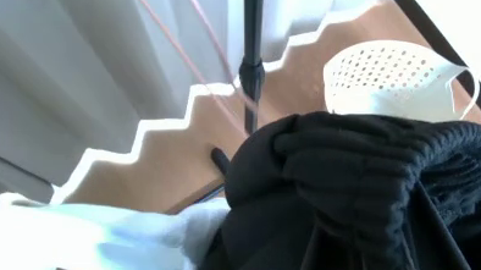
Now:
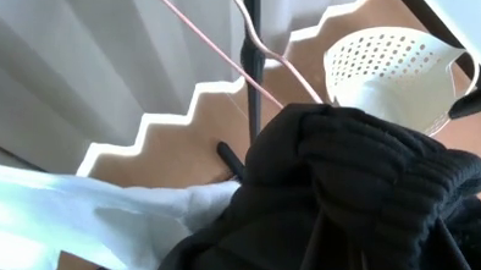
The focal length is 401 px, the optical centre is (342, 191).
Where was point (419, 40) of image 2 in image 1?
[420, 56]
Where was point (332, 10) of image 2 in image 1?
[332, 16]
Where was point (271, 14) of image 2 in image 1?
[271, 19]
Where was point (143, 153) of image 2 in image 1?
[140, 160]
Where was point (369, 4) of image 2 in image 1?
[369, 13]
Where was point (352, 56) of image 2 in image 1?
[352, 68]
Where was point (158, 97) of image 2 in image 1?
[155, 102]
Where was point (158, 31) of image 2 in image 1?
[155, 35]
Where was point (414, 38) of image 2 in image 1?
[415, 53]
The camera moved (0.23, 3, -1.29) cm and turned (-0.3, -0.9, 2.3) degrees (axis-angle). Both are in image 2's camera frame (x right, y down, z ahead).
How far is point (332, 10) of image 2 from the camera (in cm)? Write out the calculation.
Same point in image 1: (332, 16)
Lens distortion: small
Without the rotation = (332, 16) rotated by (0.3, 0.9, -2.3) degrees = (331, 14)
Shift in y = 14 − 10 = 4 px, too small to triangulate
Depth by eye ≈ 150.2 cm
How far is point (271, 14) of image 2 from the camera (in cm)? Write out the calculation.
Same point in image 1: (271, 19)
Lens distortion: small
Without the rotation = (271, 19) rotated by (0.3, 0.9, -2.3) degrees = (270, 20)
Shift in y = 20 − 14 = 6 px, too small to triangulate
Depth by eye ≈ 121.0 cm
